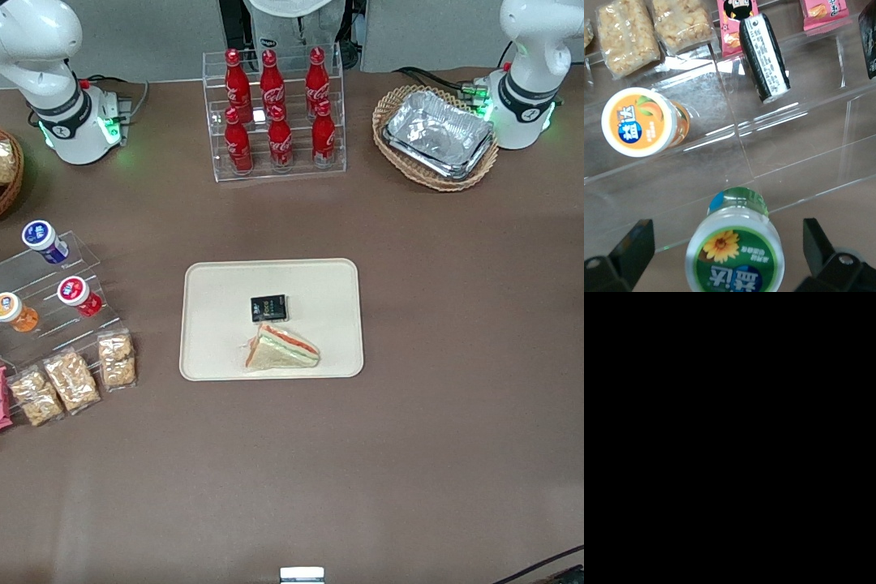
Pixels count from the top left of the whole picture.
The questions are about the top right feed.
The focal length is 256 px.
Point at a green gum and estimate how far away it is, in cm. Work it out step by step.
Pixel: (735, 256)
Opposite edges: (690, 239), (780, 239)
Apparent size = 780 - 690 = 90 px
Real size ≈ 4.9 cm
Depth = focal length × real size / apparent size = 256 × 4.9 / 90 = 13.9 cm
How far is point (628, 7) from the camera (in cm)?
33.4
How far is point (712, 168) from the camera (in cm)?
22.0
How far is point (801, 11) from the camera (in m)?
0.368
